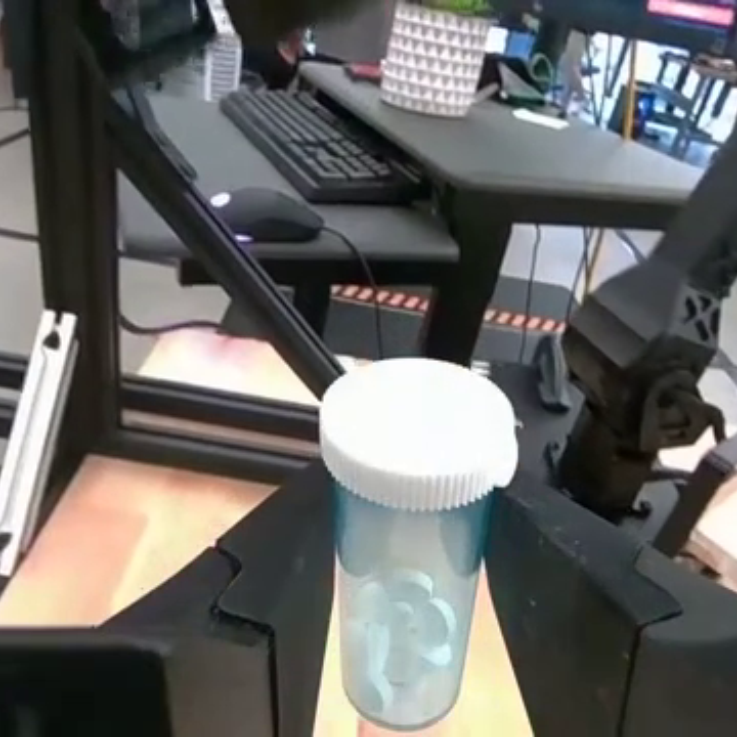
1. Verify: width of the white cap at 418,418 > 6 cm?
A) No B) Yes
A) No
